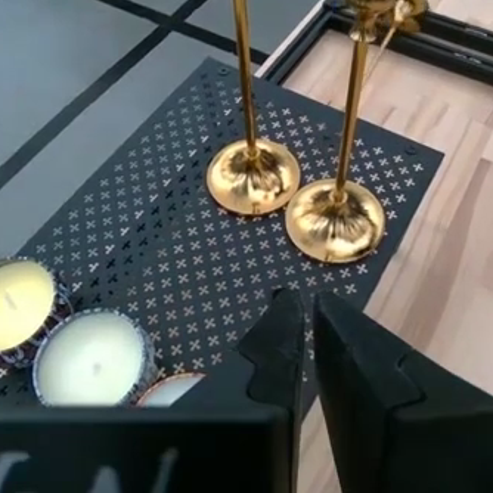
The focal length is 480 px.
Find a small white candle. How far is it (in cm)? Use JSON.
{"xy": [90, 359], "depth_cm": 25.0}
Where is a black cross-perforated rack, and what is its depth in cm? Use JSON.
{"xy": [171, 261], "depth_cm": 31.8}
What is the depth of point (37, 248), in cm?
32.4
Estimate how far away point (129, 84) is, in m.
1.782
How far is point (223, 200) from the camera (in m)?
0.336
